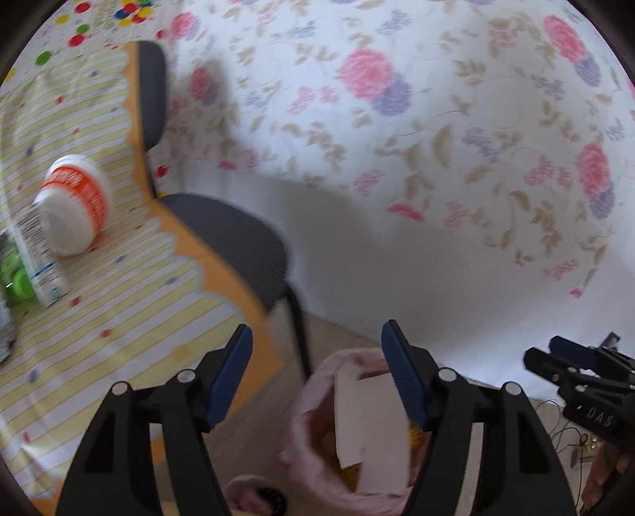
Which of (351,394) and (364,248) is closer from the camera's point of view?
(351,394)

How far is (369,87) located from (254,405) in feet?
2.477

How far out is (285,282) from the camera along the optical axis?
23.4 centimetres

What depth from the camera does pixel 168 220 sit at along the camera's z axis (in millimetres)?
281

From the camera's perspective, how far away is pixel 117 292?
17.6cm

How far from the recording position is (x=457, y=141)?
34.4 centimetres

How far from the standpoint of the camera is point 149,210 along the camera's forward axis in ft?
1.024

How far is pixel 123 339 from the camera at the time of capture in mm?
140

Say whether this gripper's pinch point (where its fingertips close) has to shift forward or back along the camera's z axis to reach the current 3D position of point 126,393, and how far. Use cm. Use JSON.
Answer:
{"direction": "back", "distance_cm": 7.7}

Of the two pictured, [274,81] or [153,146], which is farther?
[274,81]

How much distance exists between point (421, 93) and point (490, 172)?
0.191 metres

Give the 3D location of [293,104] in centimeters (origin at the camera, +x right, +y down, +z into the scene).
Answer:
(-5.0, -35.8, 44.9)

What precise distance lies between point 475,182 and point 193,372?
0.489 m

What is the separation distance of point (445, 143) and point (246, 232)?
376 millimetres

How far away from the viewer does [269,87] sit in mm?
447

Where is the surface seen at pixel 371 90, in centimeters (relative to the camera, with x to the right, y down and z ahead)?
(10.4, -33.4, 36.6)

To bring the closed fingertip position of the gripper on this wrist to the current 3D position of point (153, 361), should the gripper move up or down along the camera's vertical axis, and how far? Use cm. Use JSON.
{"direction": "down", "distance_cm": 3.2}

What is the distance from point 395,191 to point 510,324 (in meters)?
0.441

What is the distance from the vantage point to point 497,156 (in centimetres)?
31.7

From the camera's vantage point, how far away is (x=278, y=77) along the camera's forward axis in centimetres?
42.4

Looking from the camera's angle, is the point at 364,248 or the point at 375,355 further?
the point at 364,248

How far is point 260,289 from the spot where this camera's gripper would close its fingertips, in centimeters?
9.2

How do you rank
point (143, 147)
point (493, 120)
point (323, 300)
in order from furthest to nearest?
point (323, 300), point (143, 147), point (493, 120)

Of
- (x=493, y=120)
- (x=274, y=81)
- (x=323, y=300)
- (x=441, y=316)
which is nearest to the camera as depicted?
(x=493, y=120)

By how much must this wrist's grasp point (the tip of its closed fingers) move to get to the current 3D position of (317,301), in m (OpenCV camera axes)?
(0.003, 0.071, 0.618)

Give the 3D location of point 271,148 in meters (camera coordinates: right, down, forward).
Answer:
(-0.110, -0.289, 0.537)

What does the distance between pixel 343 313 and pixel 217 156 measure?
1.979ft
